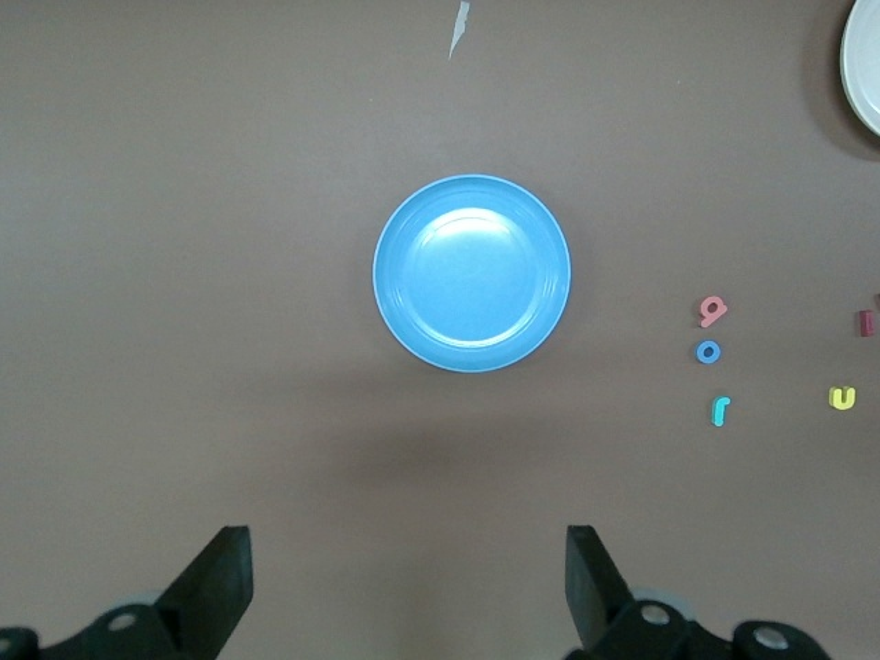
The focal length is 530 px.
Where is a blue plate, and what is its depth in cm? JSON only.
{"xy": [472, 267], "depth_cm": 55.2}
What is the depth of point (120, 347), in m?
0.570
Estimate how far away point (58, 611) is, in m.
0.619
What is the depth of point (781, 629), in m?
0.097
